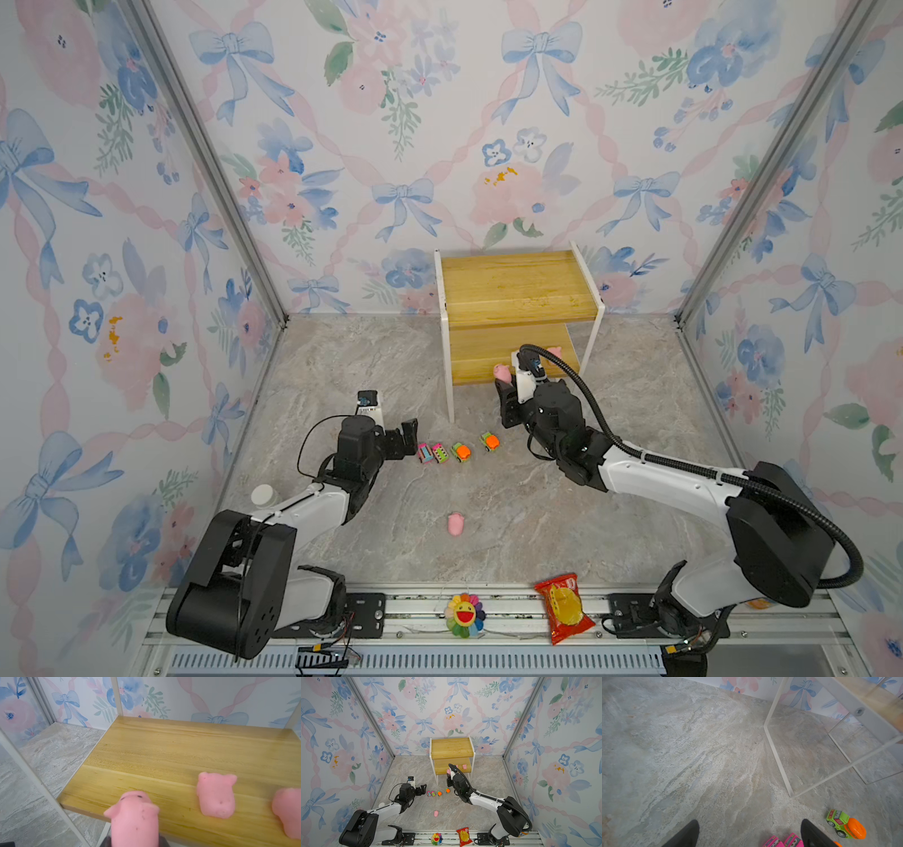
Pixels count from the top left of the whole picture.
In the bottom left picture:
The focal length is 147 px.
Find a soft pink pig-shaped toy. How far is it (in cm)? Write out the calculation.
Location: (135, 825)
Endpoints: (111, 843), (158, 834)
Span in the image = √((158 − 111)² + (843 − 834)²) = 48 px
Physical span ≈ 2.7 cm
Distance from the camera = focal length × physical span ÷ span in the image = 147 × 2.7 ÷ 48 = 8.3 cm
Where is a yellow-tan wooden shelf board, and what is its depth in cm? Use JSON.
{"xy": [162, 752], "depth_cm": 21.3}
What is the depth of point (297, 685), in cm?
31.7
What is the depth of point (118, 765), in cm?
20.2
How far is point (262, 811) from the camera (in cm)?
14.0
